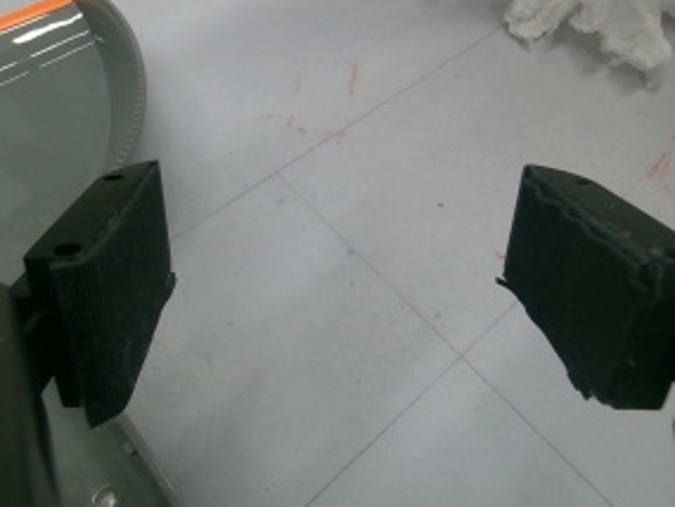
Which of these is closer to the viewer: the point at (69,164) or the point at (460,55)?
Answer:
The point at (69,164).
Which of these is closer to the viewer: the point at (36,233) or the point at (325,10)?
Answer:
The point at (36,233).
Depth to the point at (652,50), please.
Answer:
230 millimeters.
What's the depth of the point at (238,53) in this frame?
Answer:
223 millimeters.
